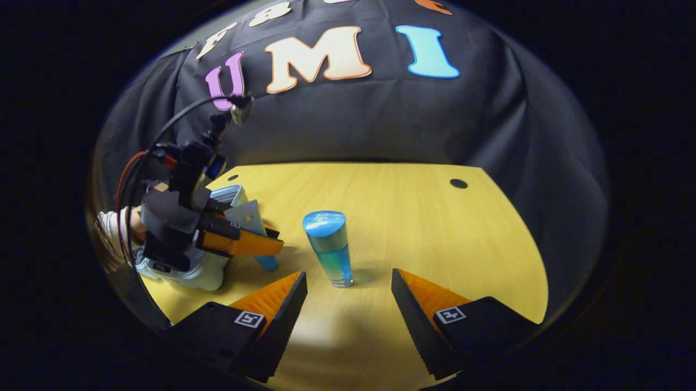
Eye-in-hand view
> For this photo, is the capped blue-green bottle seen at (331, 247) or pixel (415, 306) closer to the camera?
pixel (415, 306)
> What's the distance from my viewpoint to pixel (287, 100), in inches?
20.1
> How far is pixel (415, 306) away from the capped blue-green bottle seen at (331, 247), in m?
0.092
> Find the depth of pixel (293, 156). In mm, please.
684
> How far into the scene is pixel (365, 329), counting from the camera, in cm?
16.3
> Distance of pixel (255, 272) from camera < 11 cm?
no
